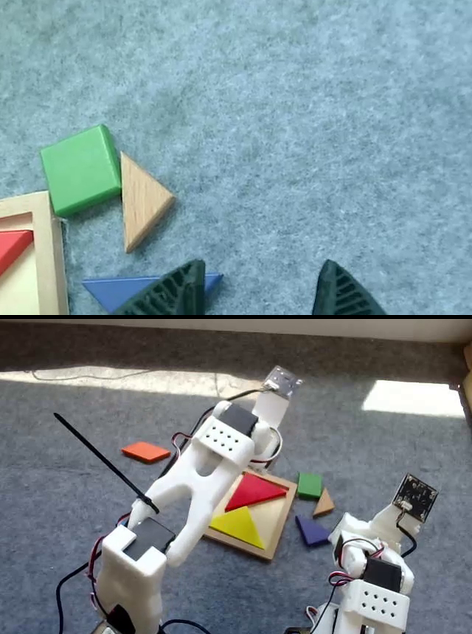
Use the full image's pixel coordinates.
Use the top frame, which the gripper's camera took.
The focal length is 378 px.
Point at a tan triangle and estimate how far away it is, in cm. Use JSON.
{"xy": [143, 200], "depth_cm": 17.6}
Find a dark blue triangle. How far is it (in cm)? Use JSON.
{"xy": [118, 291], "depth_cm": 17.2}
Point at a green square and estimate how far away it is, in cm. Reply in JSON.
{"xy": [80, 168], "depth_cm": 18.4}
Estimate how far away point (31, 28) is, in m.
0.21
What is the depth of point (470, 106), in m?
0.17
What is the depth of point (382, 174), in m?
0.17
